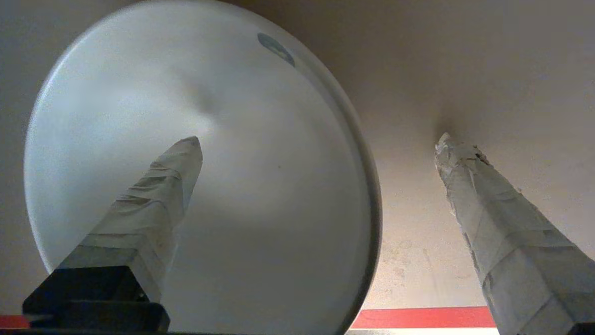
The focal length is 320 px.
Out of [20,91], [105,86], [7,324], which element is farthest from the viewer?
[7,324]

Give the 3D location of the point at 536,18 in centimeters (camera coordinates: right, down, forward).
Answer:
(8.7, -5.4, 11.6)

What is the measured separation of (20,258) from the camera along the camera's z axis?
0.208m

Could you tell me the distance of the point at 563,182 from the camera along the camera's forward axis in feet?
0.398

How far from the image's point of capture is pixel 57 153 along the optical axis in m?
0.115

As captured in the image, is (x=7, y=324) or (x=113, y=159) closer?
(x=113, y=159)

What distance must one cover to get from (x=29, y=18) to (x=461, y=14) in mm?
224

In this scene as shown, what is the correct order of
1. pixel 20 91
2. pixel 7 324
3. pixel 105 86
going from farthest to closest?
pixel 7 324 → pixel 20 91 → pixel 105 86

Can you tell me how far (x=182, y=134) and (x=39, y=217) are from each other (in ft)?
0.188

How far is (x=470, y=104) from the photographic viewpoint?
0.415ft

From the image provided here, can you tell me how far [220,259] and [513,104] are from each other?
0.131m

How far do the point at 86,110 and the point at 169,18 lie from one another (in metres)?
0.048

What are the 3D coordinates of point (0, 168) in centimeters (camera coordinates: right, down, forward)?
(-19.1, 0.1, 20.3)

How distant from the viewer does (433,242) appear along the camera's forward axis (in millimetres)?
137

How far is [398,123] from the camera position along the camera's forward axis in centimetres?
13.5

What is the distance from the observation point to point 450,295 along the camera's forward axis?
0.137 m

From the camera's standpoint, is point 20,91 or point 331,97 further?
point 20,91

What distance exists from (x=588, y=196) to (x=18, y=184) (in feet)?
0.974

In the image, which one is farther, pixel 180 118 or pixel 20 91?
pixel 20 91

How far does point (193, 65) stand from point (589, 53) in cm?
14.0

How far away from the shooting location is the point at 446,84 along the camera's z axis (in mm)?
128

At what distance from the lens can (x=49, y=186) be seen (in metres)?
0.115

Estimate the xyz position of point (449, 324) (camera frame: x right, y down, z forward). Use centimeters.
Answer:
(6.5, 6.7, 13.8)
